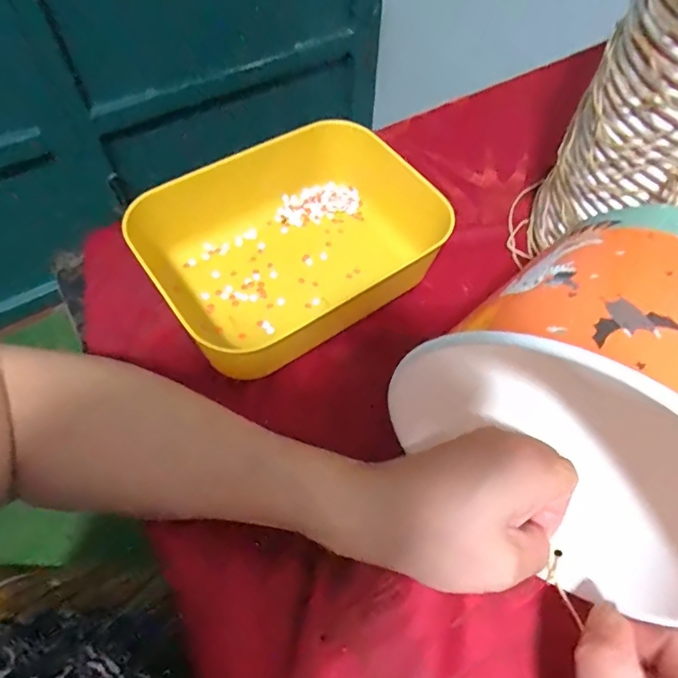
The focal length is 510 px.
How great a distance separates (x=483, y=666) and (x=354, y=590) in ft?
0.24

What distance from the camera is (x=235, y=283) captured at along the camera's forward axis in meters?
0.37

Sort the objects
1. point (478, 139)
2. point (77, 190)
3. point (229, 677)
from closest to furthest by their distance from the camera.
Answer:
point (229, 677) < point (77, 190) < point (478, 139)

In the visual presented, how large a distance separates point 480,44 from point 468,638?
546 millimetres

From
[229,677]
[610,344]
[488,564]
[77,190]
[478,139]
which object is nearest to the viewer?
[610,344]

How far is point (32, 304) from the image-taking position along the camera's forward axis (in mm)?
390

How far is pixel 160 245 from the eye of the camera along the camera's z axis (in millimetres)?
365

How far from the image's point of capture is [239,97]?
0.35 meters

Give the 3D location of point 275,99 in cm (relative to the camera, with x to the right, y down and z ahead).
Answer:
(-4.6, -17.6, 37.8)

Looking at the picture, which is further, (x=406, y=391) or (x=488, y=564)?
(x=406, y=391)

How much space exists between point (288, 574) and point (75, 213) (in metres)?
0.26

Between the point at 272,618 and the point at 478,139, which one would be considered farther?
the point at 478,139

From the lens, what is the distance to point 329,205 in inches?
16.33

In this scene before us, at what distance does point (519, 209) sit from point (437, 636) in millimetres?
318

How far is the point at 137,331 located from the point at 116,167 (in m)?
0.11

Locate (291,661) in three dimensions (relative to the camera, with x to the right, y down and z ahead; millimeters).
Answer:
(-24, 162, 259)

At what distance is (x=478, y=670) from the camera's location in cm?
25.4

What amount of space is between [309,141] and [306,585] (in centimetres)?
30.0

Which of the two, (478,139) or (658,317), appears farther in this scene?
(478,139)

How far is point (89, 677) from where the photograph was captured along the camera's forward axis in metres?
0.24

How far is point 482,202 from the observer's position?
42.4 centimetres

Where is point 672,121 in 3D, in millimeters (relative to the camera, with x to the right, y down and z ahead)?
(172, -112, 264)

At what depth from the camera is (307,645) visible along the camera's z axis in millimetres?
261
